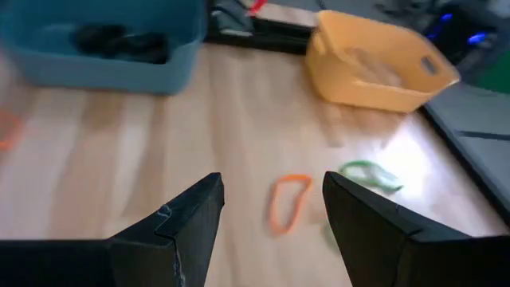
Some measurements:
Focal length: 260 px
The yellow basket at (394,44) less wide than 30 cm? Reply YES or NO.
YES
closer to camera: the yellow basket at (394,44) or the teal basket at (40,22)?
The teal basket
